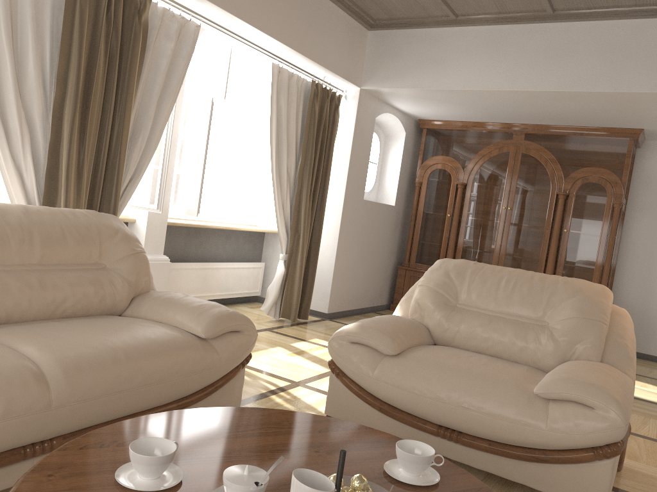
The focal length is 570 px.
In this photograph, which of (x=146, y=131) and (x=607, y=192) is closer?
(x=146, y=131)

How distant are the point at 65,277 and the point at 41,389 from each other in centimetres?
74

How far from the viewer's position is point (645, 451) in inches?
124

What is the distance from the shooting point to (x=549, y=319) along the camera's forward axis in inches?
111

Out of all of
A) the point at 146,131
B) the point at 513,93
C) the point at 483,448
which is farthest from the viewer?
the point at 513,93

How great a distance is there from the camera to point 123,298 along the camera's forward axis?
2.60 m

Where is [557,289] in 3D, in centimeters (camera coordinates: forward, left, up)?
(286, -115, -22)

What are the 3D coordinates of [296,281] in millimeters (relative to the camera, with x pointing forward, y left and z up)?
(5170, 289, -324)

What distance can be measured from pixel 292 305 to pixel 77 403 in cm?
339

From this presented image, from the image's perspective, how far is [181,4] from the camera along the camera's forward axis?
364 cm

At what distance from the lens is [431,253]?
665cm

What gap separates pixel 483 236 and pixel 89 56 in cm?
451

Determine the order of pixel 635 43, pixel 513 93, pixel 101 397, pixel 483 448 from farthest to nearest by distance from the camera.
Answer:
pixel 513 93
pixel 635 43
pixel 483 448
pixel 101 397

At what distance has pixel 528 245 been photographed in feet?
20.0

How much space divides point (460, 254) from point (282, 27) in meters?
3.31

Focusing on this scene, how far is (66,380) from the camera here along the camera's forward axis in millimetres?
1816

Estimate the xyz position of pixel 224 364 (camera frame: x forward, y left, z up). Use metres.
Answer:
(2.46, 0.45, -0.51)

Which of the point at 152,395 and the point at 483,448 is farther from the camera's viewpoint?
the point at 483,448

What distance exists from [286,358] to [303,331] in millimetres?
965

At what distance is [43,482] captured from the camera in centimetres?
122

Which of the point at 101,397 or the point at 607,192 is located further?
the point at 607,192

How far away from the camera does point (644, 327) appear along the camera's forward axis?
6.01m

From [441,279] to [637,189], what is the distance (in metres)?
4.09
